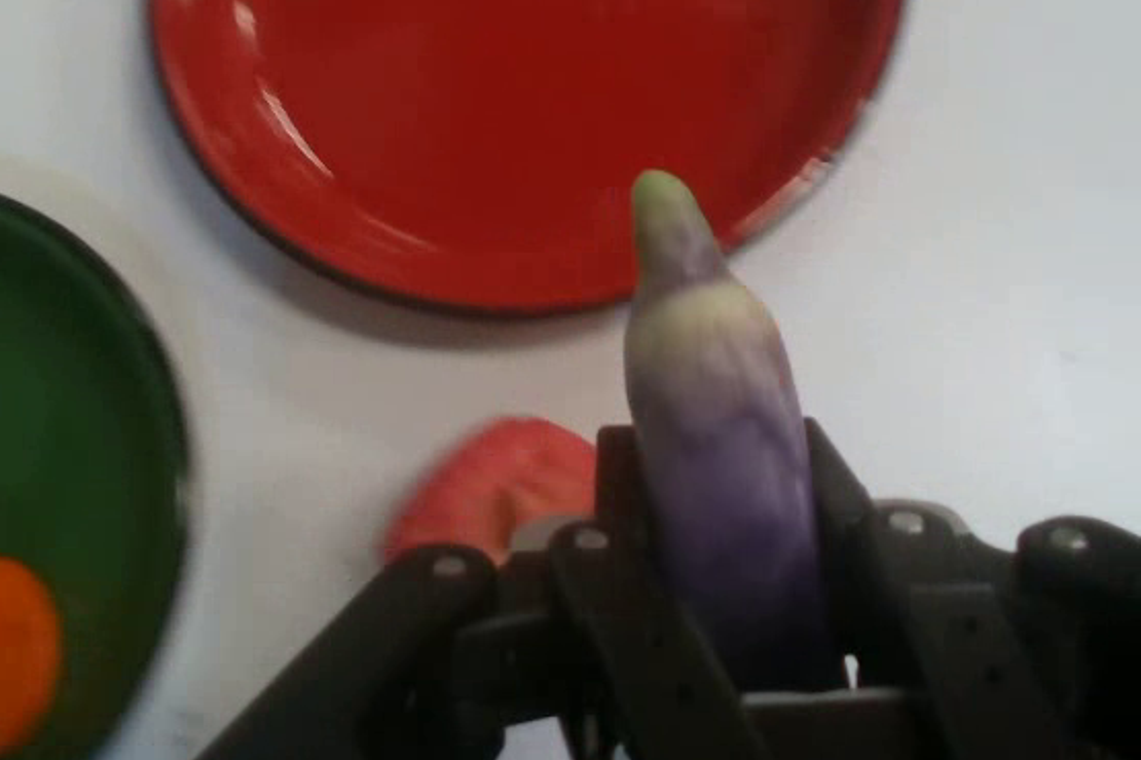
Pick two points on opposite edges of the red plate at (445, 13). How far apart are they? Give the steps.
Physical size ≈ 22.7 cm
Opposite edges: (157, 52), (887, 52)
Apparent size = 887 − 157 = 730 px
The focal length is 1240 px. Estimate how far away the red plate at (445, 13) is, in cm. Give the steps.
Distance from the camera = focal length × physical size / apparent size = 1240 × 22.7 / 730 = 38.6 cm
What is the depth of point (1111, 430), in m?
0.382
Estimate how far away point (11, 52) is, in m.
0.433
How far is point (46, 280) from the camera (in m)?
0.390
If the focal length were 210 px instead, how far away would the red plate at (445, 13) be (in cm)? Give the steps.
Distance from the camera = focal length × physical size / apparent size = 210 × 22.7 / 730 = 6.5 cm
